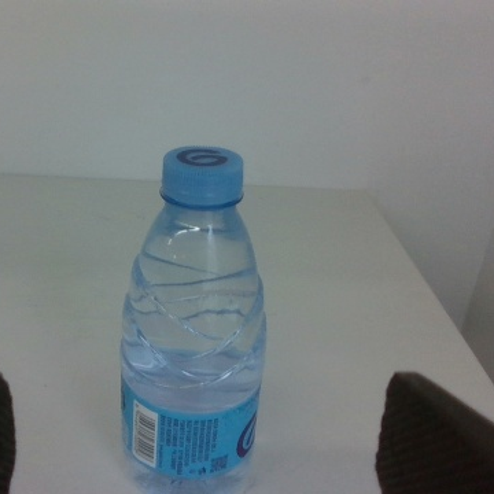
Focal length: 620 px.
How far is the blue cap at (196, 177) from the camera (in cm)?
23.2
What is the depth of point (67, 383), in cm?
36.0
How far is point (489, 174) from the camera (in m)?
0.64
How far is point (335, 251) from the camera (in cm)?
52.5
